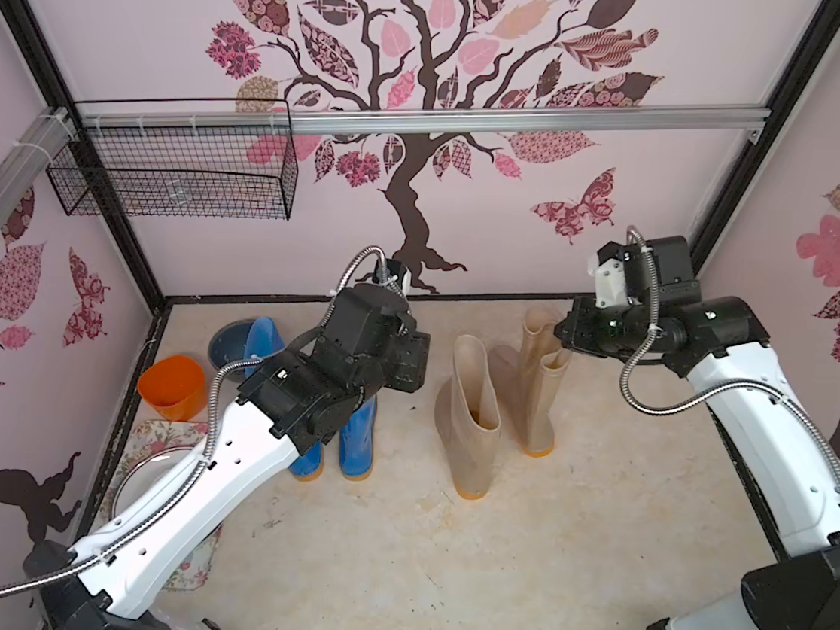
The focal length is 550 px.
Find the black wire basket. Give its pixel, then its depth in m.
(217, 173), 0.816 m
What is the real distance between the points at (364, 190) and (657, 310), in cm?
68.8
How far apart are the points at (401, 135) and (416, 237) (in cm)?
22.9
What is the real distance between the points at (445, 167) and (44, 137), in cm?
66.5
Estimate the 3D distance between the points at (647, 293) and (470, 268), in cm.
66.1
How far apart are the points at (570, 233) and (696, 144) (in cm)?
27.8
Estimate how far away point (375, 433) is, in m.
1.012
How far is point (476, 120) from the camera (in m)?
0.936
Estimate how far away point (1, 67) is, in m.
0.810
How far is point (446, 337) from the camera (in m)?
0.909
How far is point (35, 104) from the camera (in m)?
0.866
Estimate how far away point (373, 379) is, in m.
0.552
